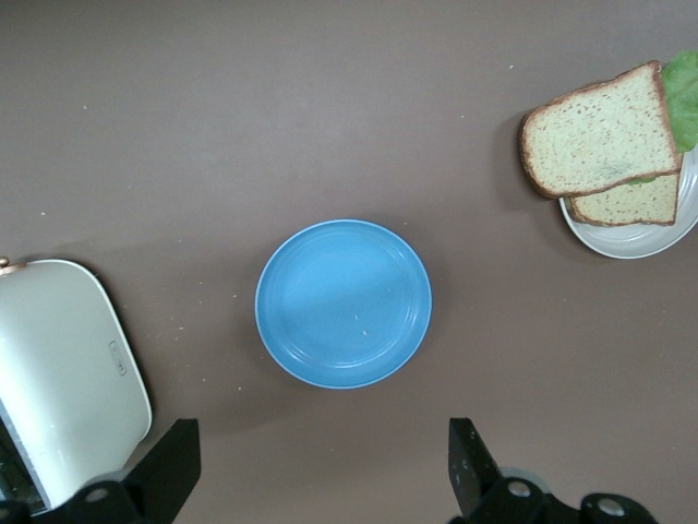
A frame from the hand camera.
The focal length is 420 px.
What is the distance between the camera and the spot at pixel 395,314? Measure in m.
The depth is 0.500 m.

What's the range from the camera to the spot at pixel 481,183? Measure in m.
Estimated at 0.489 m.

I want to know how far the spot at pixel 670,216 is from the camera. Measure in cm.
Depth: 49.8 cm.

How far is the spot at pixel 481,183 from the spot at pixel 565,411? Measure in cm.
32.6 cm

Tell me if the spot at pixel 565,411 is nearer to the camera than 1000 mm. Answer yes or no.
yes

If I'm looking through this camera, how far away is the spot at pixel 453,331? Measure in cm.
52.1 cm or so.

